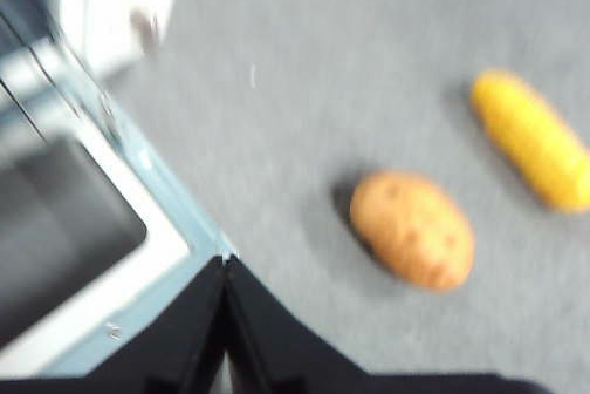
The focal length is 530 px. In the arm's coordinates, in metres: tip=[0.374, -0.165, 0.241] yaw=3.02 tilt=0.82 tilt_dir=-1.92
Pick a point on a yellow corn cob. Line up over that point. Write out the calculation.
Yellow corn cob: at (523, 124)
Going straight down, the gripper lands at: (140, 368)
Offset right in the picture ≈ 0.302 m
Offset up in the picture ≈ 0.191 m
Picture right, in the arm's axes = (cos(yaw), sin(yaw)) = (cos(3.02), sin(3.02)) = (-0.993, 0.121)
Picture up, in the arm's axes = (-sin(yaw), cos(yaw)) = (-0.121, -0.993)
Move = offset right × picture right + offset up × picture up = 0.302 × (-0.993, 0.121) + 0.191 × (-0.121, -0.993) = (-0.323, -0.153) m
New position = tip + move = (0.374, -0.165) + (-0.323, -0.153) = (0.051, -0.318) m
Length of the move = √((-0.323)² + (-0.153)²) = 0.357 m
Lined up before moving (within 0.02 m)? 0.357 ≥ 0.02, so no
